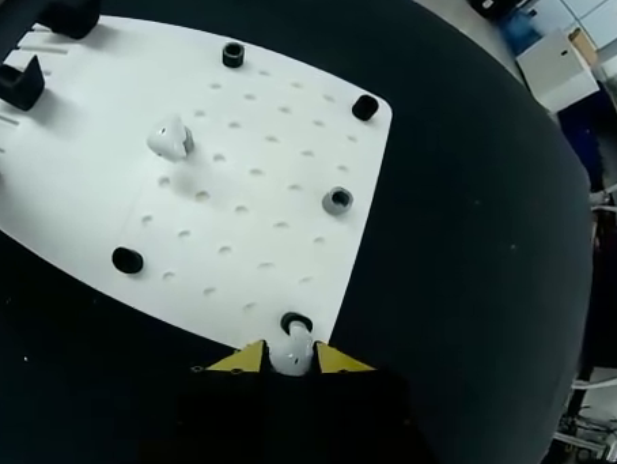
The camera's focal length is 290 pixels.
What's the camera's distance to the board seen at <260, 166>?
13.5 centimeters
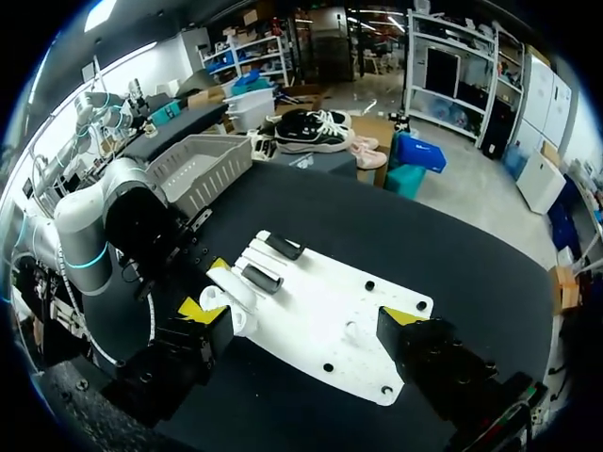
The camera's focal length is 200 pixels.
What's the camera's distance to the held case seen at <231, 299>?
13.9 centimeters
